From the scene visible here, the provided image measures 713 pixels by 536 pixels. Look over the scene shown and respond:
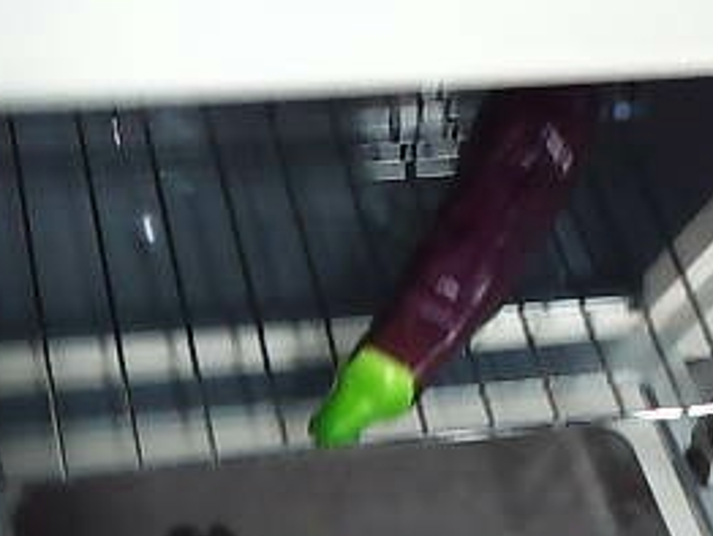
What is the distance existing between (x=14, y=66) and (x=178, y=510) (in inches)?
8.69

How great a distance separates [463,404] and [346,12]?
19.5cm

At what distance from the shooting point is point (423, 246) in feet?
1.312

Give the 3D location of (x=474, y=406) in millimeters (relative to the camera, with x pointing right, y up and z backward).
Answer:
(43, -51, -464)

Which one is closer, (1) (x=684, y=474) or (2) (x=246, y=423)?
(2) (x=246, y=423)

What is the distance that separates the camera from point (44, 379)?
1.316 ft

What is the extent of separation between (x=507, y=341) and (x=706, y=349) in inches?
3.56

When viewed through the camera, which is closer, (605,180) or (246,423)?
(246,423)

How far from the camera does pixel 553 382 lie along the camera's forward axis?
0.477 meters

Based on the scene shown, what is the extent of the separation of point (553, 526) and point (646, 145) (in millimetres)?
148

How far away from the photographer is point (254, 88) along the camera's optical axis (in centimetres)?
29.0

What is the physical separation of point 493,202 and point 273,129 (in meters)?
0.139

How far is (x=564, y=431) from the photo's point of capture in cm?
51.0

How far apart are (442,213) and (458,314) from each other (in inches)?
1.46

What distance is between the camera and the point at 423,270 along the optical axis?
1.286 feet

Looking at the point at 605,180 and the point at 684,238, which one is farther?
the point at 605,180

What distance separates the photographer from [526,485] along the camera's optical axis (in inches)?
19.36

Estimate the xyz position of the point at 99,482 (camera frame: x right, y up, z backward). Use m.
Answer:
(-0.094, -0.079, -0.445)

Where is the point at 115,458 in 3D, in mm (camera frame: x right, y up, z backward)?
(-81, -65, -411)

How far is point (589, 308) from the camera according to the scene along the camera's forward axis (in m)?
0.473

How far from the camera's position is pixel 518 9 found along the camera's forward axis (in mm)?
324
